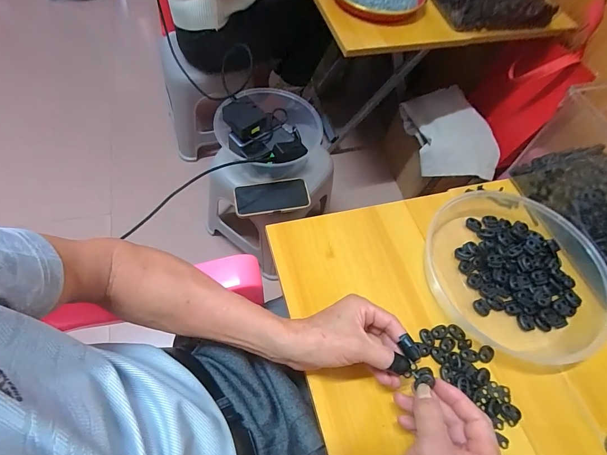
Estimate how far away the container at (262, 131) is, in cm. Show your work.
Opposite edges: (213, 126), (323, 126)
Physical size ≈ 25.3 cm
Size in the image = 323 − 213 = 110 px
Focal length ≈ 310 px
Distance from the camera = focal length × physical size ÷ size in the image = 310 × 25.3 ÷ 110 = 71.3 cm
